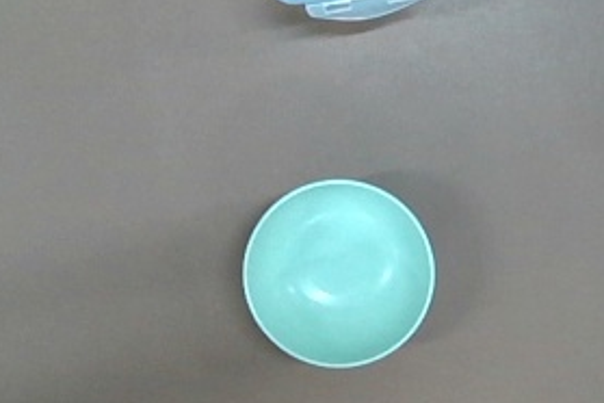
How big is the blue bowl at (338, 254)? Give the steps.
Physical size ≈ 13.8 cm
Edges: (243, 274), (434, 274)
Apparent size = 434 − 243 = 191 px
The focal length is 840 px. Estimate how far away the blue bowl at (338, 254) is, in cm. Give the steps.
Distance = focal length × physical size ÷ apparent size = 840 × 13.8 ÷ 191 = 60.7 cm
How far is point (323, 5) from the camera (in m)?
0.56
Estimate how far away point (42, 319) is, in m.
0.64
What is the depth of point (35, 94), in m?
0.61
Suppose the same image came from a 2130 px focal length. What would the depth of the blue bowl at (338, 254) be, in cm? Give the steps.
Distance = focal length × physical size ÷ apparent size = 2130 × 13.8 ÷ 191 = 153.9 cm
